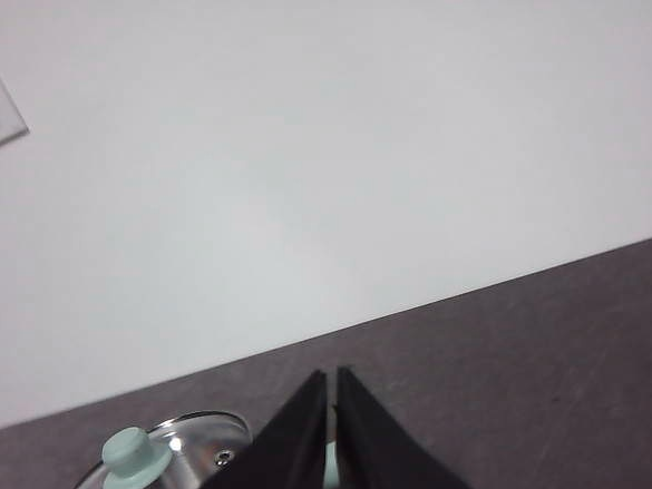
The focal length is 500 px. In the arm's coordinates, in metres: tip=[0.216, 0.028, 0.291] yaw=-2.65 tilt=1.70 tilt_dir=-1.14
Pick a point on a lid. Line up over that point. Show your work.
Lid: at (155, 468)
Spot straight below the gripper: below the picture
Error right in the picture ≈ -0.165 m
Error up in the picture ≈ 0.185 m
Picture right, in the arm's axes = (cos(yaw), sin(yaw)) = (cos(-2.65), sin(-2.65)) = (-0.882, -0.472)
Picture up, in the arm's axes = (-sin(yaw), cos(yaw)) = (0.472, -0.882)
Move = error right * picture right + error up * picture up = -0.165 * (-0.882, -0.472) + 0.185 * (0.472, -0.882) = (0.233, -0.085) m
Goal = tip + move = (0.216, 0.028) + (0.233, -0.085) = (0.449, -0.057) m
Length of the move = sqrt(0.233^2 + (-0.085)^2) = 0.248 m
Lined up already (within 0.02 m)? 0.248 >= 0.02, so no
